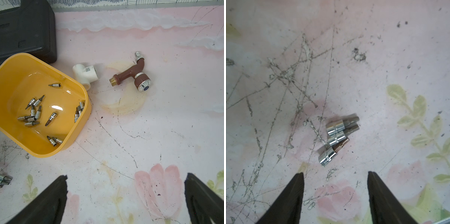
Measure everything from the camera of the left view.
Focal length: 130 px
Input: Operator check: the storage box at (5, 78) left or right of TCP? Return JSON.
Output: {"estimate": "left"}
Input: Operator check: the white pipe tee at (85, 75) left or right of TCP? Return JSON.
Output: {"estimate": "left"}
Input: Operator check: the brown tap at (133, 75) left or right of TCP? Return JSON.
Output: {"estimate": "right"}
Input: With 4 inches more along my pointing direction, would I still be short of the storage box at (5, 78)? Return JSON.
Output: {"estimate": true}
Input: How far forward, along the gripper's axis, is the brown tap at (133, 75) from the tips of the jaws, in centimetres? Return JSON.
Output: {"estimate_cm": 26.6}
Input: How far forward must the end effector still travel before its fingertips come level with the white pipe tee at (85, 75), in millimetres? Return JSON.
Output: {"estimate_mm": 256}
